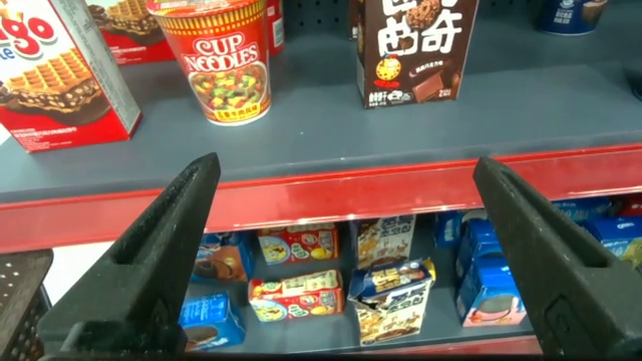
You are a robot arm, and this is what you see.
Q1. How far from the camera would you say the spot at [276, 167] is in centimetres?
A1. 26.3 centimeters

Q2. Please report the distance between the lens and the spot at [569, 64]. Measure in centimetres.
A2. 35.7 centimeters

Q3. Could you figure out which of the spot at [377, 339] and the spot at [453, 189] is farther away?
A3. the spot at [377, 339]

